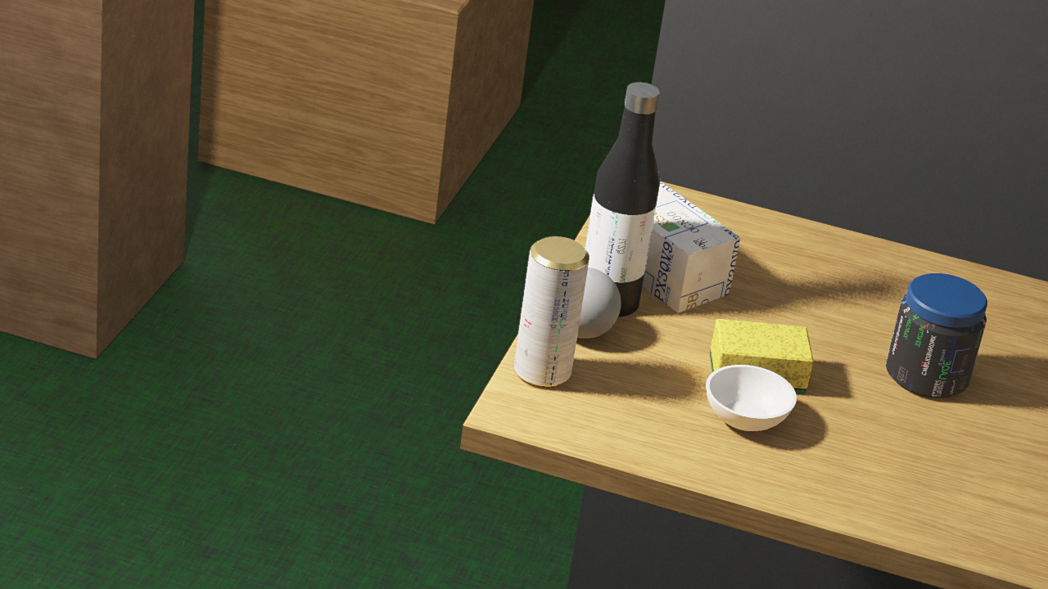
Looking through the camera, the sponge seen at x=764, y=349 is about 2.06 m away.
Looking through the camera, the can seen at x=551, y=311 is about 1.99 m away.
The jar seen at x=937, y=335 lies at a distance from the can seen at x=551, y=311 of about 0.36 m.
